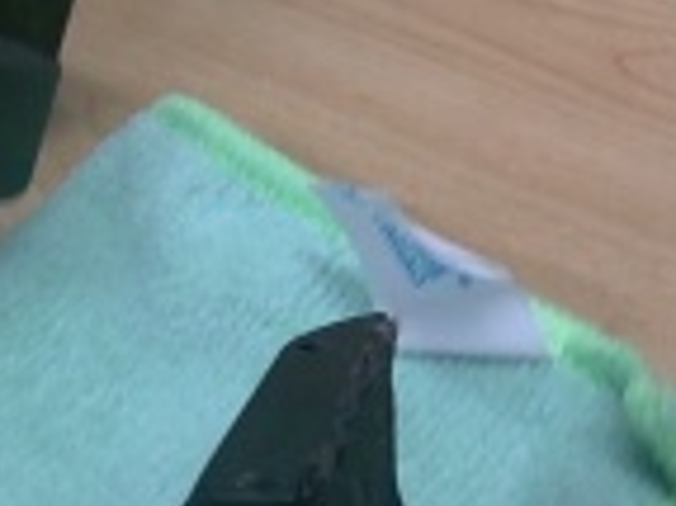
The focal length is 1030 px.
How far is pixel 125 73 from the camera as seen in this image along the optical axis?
0.714 feet

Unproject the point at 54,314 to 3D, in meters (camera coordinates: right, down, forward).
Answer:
(-0.041, 0.010, 0.164)

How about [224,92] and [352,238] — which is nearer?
[352,238]

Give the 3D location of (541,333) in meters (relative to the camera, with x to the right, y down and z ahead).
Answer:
(0.024, 0.009, 0.116)

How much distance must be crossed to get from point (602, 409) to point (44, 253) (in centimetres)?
9.7

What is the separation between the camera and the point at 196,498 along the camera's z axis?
7.1 centimetres

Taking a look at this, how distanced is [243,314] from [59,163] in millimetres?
77

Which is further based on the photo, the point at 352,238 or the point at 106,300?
the point at 106,300

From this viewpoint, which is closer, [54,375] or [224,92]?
[54,375]

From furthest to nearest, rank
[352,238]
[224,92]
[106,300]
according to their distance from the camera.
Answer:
[224,92] → [106,300] → [352,238]

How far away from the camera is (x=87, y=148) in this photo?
8.12 inches

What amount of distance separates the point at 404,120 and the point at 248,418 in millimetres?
112

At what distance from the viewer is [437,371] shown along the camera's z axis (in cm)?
12.1

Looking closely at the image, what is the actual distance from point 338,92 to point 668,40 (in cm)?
6.1

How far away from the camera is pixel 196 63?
21.3cm

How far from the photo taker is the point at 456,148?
17.7cm

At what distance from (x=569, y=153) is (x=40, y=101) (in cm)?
8.0

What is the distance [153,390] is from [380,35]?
0.285 feet

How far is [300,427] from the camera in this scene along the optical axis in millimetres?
78

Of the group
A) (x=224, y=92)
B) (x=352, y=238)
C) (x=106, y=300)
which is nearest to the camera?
(x=352, y=238)

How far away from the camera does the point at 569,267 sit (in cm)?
15.3

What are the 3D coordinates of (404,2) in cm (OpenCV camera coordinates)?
(1.4, -4.9, 20.6)

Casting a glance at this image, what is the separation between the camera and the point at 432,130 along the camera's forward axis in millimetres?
181
